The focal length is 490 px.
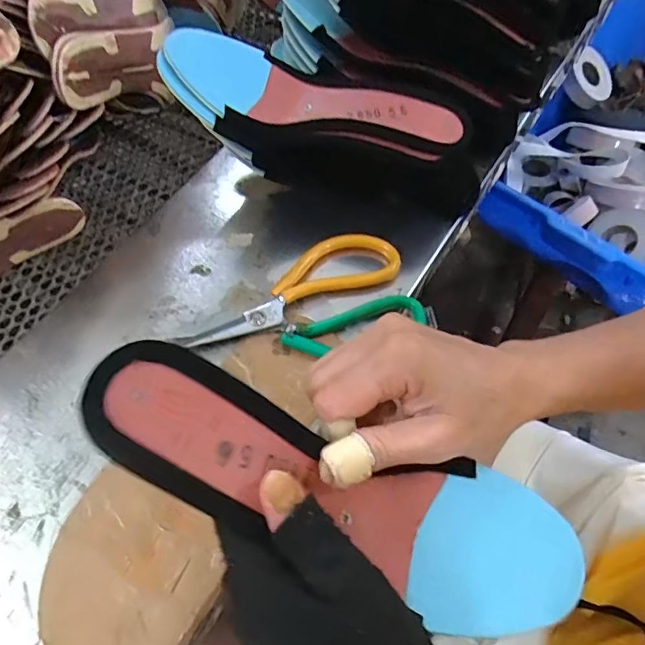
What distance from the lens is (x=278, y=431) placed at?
217 mm

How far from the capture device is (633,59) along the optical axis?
2.546 feet

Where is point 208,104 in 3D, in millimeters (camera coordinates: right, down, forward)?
(-81, -155, 351)

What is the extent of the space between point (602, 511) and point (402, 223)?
0.921 feet

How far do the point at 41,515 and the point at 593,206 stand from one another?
68.4 centimetres

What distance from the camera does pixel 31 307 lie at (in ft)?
1.384

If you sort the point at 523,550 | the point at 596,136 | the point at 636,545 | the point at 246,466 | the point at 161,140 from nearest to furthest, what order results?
the point at 246,466
the point at 523,550
the point at 636,545
the point at 161,140
the point at 596,136

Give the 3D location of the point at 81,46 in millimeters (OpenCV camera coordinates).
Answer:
(-185, -213, 381)

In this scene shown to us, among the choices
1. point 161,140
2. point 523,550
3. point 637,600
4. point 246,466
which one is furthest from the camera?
point 161,140

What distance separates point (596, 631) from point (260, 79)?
17.21 inches

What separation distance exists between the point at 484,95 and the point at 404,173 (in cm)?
10.7

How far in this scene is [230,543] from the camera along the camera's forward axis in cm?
20.0

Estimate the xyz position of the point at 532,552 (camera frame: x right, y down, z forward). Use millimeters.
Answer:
(97, 106, 228)

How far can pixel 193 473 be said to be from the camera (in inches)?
7.75

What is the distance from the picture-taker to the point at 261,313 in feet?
1.200

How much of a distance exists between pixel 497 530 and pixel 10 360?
14.15 inches

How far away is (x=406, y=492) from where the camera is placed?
23.9cm

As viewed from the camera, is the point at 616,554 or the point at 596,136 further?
the point at 596,136

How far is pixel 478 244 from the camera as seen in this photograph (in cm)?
122.9

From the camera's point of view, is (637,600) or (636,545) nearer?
(637,600)

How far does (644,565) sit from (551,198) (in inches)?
20.41

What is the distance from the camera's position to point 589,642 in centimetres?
30.0

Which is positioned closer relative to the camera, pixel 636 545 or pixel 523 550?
pixel 523 550
